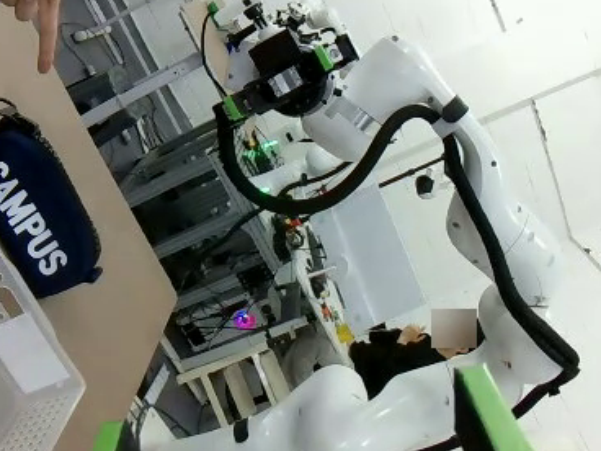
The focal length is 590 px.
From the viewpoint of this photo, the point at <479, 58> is 3.35 m away.
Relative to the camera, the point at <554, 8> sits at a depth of 3.19 m.
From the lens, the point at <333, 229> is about 2.78 m away.
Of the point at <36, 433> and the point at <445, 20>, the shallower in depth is the point at <36, 433>.
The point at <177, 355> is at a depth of 2.86 m.
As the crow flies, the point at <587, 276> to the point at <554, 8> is 1.60 m.
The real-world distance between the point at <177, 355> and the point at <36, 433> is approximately 2.44 m.
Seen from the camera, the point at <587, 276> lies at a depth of 3.15 m.
